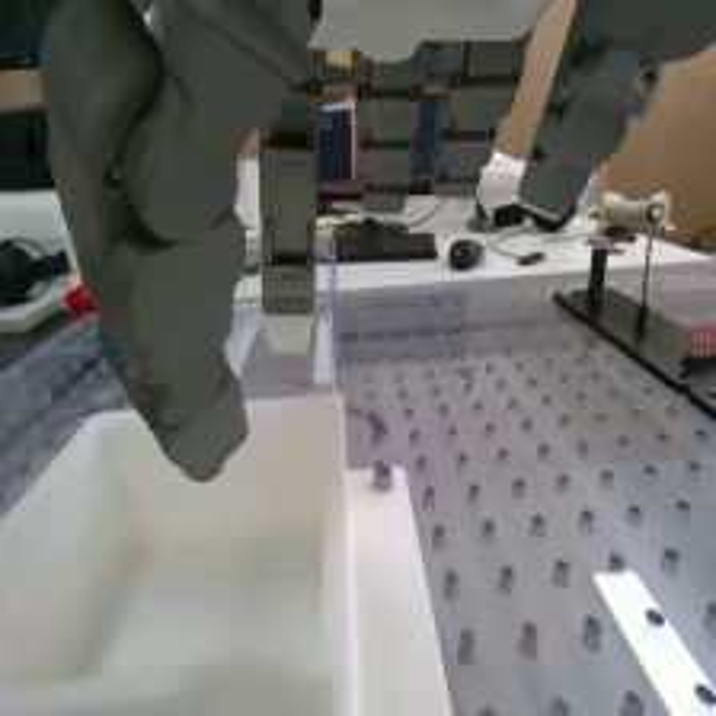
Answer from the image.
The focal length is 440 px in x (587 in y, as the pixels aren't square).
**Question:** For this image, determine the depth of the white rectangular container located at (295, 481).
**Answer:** about 0.190m

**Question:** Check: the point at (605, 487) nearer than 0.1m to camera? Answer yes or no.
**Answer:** no

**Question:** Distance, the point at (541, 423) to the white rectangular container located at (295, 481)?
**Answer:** about 0.166m

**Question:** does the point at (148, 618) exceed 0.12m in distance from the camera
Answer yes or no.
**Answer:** yes

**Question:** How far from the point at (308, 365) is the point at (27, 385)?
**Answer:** about 0.240m

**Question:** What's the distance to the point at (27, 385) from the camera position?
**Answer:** about 0.361m

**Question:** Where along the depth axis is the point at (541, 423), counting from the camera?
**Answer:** about 0.275m

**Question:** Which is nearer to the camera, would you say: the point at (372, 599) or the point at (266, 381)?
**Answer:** the point at (372, 599)

